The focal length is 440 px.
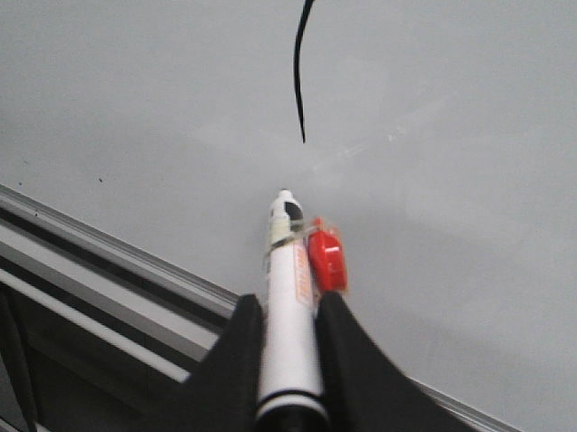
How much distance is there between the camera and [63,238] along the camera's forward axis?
330mm

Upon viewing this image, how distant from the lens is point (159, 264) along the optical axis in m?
0.294

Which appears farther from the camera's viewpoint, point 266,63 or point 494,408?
point 494,408

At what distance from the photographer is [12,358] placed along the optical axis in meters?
0.484

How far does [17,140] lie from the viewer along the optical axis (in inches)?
11.88

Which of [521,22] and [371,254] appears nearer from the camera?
[521,22]

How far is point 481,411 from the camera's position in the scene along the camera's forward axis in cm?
23.2

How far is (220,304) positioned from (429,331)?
0.125 m

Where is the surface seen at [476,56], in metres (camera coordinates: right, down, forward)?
(0.068, -0.057, 0.159)

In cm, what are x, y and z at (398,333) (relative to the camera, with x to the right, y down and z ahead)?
(5.7, 6.1, 23.2)

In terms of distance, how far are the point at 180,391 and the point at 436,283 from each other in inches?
6.34

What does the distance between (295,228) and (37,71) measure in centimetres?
20.4

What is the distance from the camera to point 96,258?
0.326 m

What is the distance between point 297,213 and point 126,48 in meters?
0.134

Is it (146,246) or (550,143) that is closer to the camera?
(550,143)

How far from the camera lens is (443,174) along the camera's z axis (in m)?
0.184

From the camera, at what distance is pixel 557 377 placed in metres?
0.203

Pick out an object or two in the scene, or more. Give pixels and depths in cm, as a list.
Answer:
- white marker (290, 299): 11.7 cm
- small red clip (325, 257): 14.5 cm
